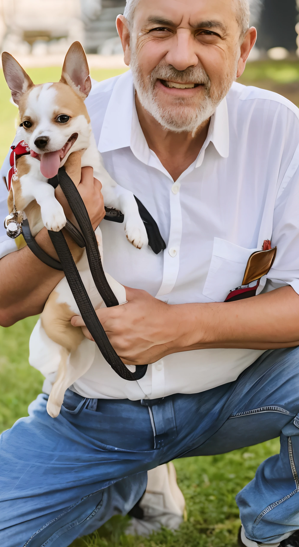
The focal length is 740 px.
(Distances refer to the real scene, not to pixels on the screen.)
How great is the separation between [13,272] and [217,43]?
858 millimetres

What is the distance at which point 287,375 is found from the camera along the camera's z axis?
2.20 meters

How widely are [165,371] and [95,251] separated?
19.2 inches

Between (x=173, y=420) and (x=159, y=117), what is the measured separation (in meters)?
0.90

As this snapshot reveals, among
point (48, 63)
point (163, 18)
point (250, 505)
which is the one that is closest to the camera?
point (163, 18)

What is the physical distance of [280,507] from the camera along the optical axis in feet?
7.38

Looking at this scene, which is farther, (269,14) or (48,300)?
(269,14)

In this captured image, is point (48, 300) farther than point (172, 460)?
No

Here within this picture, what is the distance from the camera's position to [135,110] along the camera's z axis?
222cm

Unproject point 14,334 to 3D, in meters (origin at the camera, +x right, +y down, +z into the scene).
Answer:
(-0.77, 0.35, 4.23)

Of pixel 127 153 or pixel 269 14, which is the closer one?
pixel 127 153

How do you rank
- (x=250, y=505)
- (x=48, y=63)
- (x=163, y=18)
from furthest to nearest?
(x=48, y=63), (x=250, y=505), (x=163, y=18)

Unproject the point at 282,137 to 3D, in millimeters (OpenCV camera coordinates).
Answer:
(394, -405, 2171)

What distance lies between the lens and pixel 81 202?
188 cm

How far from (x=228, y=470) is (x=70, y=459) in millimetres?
1050

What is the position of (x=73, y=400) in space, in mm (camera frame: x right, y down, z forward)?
(-239, 395, 2317)

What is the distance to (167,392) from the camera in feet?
7.26

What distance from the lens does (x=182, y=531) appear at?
2.63 meters

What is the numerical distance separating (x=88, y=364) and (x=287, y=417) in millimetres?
614

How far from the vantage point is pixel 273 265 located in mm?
2248

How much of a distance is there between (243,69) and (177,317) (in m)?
0.76

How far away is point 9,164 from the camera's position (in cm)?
215

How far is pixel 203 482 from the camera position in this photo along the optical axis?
119 inches
